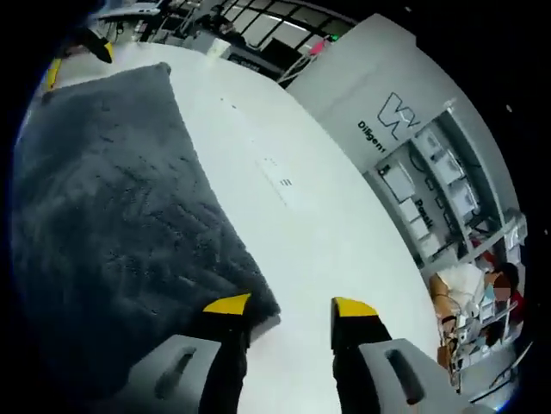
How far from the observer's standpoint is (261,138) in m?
0.31

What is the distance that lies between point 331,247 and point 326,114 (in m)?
2.37

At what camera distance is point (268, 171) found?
26.3 cm

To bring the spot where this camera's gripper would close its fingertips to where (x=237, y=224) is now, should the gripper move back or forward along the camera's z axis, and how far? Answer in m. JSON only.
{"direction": "forward", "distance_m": 0.048}

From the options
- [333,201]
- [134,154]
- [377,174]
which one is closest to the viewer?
[134,154]

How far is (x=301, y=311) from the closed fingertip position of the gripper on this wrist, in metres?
0.06

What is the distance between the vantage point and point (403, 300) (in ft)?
1.19

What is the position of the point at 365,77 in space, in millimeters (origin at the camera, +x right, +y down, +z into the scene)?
(1026, -1772, 1675)

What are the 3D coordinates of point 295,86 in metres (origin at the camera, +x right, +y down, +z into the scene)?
(0.142, -1.785, 2.077)

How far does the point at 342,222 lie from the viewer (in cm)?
33.3

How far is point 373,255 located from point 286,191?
0.803 ft

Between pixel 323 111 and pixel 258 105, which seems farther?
pixel 323 111

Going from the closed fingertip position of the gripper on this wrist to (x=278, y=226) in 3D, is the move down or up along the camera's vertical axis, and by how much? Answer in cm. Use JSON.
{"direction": "up", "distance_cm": 4.2}

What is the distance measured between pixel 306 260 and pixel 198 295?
5.76 inches

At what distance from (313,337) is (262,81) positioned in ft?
2.77

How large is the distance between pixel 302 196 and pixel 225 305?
22.5cm

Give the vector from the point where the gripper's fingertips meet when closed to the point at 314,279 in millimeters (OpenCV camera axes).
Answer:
(23, 20, 77)

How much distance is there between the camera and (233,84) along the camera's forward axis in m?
0.40

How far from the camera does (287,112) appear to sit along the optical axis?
529mm

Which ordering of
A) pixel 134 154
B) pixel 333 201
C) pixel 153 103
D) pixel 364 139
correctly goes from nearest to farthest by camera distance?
pixel 134 154 < pixel 153 103 < pixel 333 201 < pixel 364 139

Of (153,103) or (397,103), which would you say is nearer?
(153,103)

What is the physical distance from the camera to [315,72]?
1.88 meters

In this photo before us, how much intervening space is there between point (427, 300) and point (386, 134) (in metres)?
2.03

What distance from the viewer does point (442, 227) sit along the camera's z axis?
1767 mm

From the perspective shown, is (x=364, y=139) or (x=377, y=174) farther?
(x=364, y=139)

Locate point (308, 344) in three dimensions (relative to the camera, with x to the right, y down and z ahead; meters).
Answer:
(0.023, 0.128, 0.148)

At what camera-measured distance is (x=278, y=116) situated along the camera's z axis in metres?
0.45
